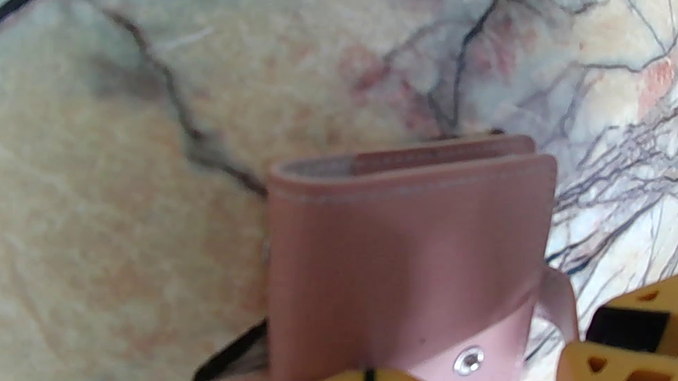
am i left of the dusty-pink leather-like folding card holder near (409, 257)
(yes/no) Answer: Yes
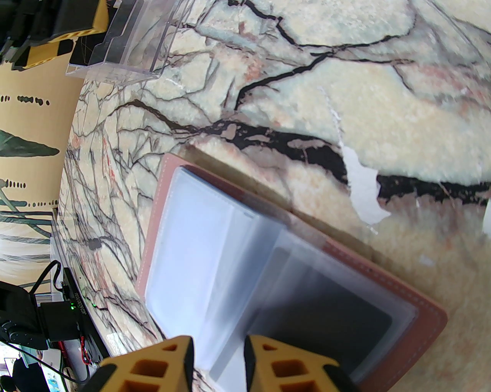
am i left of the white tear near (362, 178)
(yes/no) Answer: Yes
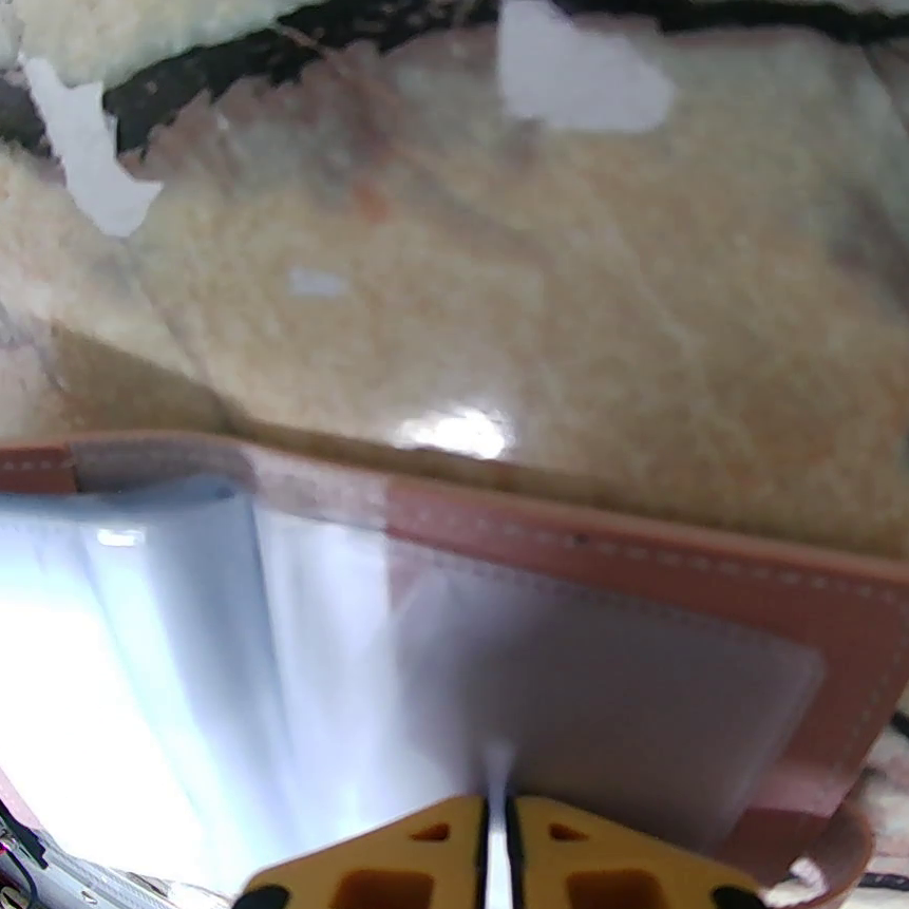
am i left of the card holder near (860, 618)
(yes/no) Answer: Yes
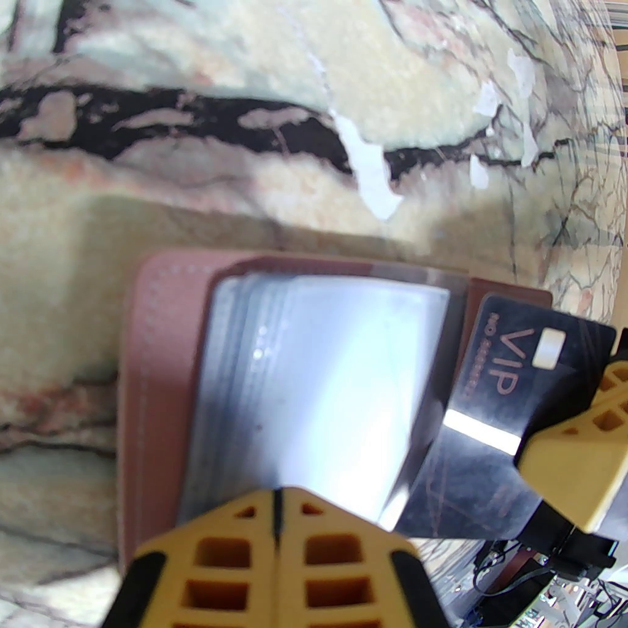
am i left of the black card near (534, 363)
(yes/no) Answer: Yes
